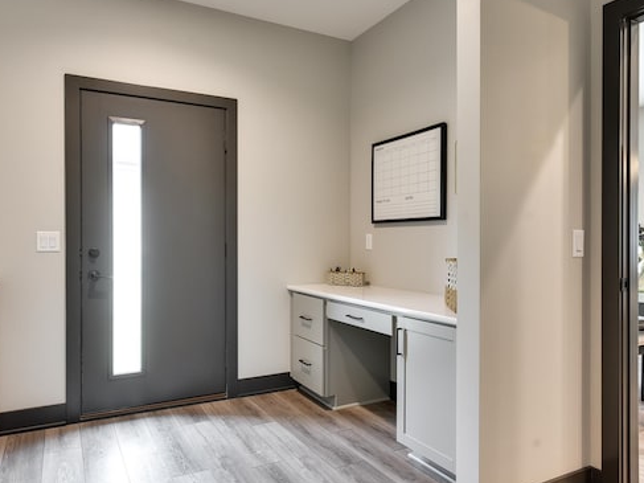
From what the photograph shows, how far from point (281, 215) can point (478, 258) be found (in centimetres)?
206

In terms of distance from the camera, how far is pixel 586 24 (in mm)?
2125

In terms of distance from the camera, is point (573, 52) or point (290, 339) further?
point (290, 339)

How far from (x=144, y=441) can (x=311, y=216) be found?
195 centimetres

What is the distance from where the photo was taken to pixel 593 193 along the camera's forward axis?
6.97 ft

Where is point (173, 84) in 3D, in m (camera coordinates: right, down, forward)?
(-1.01, -1.07, 3.27)

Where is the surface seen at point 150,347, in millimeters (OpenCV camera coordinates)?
(-1149, 707, 3206)

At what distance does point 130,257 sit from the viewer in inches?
124

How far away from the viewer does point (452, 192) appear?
9.84 feet

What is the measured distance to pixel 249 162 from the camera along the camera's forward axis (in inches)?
139

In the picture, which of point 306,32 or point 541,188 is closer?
point 541,188

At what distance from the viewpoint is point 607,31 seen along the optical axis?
204 cm

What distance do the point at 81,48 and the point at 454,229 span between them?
2.57m

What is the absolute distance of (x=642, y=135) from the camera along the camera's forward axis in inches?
232

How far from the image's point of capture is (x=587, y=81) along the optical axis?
213 cm

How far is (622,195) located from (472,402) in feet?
3.50

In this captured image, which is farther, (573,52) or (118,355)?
(118,355)

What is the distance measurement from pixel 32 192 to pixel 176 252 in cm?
92

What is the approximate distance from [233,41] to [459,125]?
220 centimetres

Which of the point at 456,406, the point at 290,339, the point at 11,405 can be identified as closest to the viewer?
the point at 456,406

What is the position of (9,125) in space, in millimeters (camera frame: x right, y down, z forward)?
(-1826, -681, 2807)

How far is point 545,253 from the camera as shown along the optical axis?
79.4 inches

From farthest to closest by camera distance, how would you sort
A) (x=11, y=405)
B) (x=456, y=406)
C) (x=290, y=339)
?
(x=290, y=339)
(x=11, y=405)
(x=456, y=406)
